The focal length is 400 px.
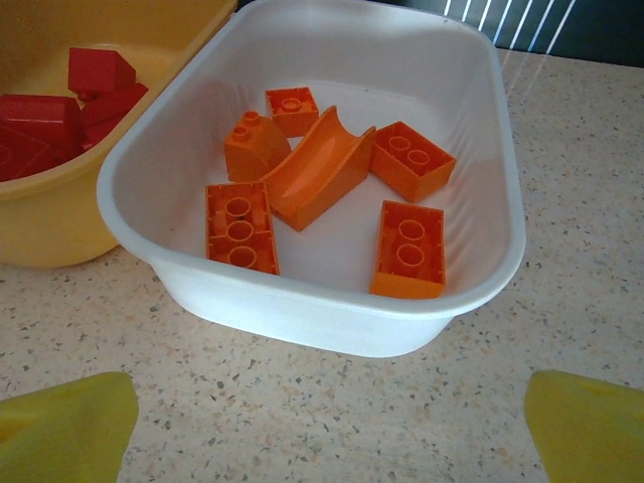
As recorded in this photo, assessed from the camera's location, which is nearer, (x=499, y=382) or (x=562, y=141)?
(x=499, y=382)

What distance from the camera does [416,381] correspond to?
17.3 centimetres

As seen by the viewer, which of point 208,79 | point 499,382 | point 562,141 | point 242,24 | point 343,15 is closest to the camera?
point 499,382

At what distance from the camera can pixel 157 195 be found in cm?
18.3

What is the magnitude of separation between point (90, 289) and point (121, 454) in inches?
4.93

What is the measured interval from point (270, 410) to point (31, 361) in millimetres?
104

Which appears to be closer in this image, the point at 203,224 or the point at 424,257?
the point at 424,257

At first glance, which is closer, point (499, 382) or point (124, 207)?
point (124, 207)

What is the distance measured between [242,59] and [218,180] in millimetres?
81

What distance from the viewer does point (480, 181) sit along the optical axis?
195 mm

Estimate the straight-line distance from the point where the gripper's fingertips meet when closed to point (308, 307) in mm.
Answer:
44

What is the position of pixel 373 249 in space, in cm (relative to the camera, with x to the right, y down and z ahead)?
(2.7, 0.2, 21.5)

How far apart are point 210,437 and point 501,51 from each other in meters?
0.420

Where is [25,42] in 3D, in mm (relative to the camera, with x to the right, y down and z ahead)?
(-215, -147, 282)

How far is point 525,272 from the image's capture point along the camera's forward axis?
217 millimetres

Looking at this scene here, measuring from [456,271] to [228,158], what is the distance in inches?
5.45

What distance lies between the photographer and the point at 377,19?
265 mm

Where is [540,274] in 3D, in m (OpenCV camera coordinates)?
(0.120, 0.016, 0.216)

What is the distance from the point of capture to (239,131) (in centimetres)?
22.7

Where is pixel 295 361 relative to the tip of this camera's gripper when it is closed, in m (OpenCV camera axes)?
(-0.014, 0.017, 0.082)

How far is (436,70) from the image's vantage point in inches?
10.59

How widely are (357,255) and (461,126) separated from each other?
0.368 feet

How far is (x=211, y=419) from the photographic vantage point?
0.158m

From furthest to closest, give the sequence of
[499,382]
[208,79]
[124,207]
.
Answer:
[208,79]
[499,382]
[124,207]

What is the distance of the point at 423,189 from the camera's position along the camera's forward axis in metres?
0.226

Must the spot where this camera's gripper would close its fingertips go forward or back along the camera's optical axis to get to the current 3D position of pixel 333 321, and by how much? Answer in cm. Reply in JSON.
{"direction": "forward", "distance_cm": 4.8}

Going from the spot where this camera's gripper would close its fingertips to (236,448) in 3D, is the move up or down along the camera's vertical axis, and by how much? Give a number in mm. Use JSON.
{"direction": "down", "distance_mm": 44}
